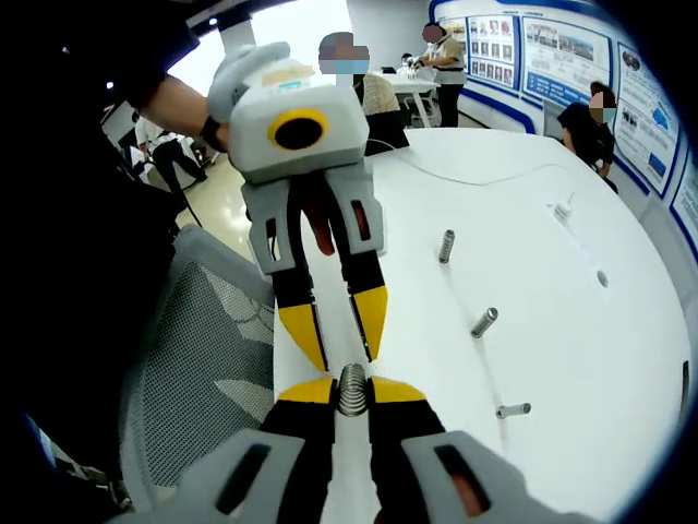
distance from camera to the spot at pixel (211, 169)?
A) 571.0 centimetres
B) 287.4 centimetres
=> B)
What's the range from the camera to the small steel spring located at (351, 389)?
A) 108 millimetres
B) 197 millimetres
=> A)
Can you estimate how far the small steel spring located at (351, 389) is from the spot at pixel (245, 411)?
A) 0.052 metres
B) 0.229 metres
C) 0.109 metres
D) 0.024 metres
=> B)
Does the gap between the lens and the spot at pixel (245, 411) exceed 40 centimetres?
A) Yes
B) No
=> B)
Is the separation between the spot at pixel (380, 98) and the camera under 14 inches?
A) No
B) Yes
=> A)
